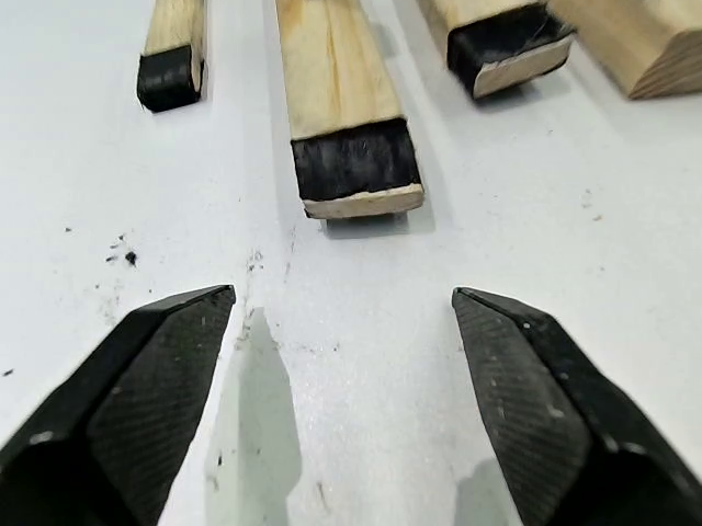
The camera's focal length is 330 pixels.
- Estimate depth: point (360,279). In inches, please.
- 4.7 in
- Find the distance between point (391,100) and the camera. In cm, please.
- 11.6 cm
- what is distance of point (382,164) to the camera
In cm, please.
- 11.1 cm
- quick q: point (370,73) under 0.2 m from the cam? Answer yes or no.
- yes
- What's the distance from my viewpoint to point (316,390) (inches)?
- 4.1 in
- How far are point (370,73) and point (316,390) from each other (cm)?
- 11.4 cm
